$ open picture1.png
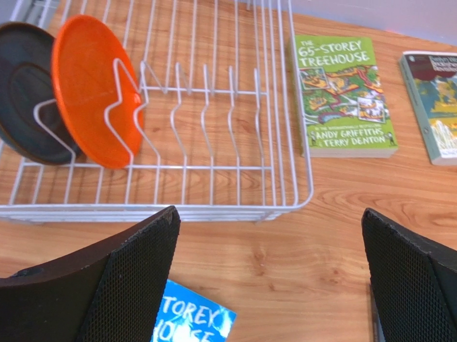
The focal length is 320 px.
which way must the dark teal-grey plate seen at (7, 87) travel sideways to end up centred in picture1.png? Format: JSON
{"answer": "right"}
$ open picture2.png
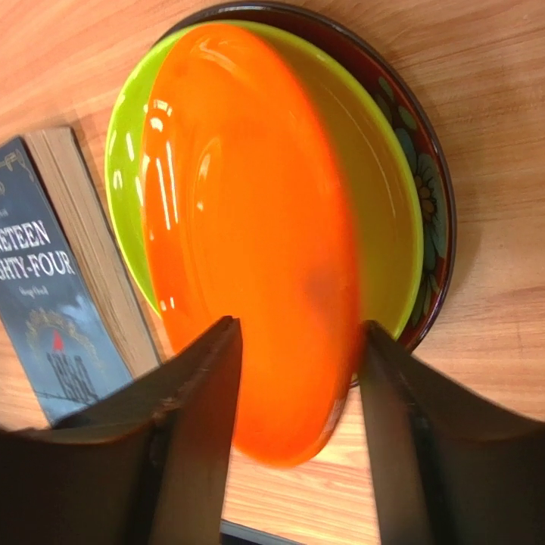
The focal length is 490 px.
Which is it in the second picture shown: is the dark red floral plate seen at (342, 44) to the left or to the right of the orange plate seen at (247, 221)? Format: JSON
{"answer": "right"}
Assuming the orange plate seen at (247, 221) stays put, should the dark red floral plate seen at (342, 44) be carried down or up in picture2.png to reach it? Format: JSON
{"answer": "down"}
